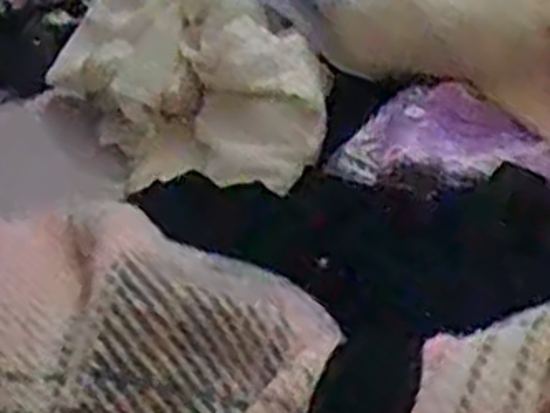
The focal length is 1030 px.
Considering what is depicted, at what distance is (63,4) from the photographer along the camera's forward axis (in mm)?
897

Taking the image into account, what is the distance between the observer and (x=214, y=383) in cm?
20.3

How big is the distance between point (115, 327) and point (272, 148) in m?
0.593

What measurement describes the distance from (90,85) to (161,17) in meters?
0.081

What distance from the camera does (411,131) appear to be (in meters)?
0.720

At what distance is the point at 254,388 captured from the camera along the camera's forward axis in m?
0.207

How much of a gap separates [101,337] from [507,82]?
0.583 metres

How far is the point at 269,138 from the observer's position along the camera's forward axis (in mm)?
795

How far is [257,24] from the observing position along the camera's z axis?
2.671ft

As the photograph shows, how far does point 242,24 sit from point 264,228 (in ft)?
0.626

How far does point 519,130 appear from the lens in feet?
2.343

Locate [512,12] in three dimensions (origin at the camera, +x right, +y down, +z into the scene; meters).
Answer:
(0.170, -0.138, 0.739)

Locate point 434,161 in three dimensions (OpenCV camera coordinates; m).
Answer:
(0.108, -0.030, 0.702)

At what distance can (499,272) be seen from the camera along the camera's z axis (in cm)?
66.0

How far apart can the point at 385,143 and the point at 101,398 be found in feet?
1.800

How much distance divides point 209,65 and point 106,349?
2.137 ft

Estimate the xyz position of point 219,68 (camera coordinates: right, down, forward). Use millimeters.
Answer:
(-45, -111, 829)

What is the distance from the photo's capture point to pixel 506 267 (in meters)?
0.660
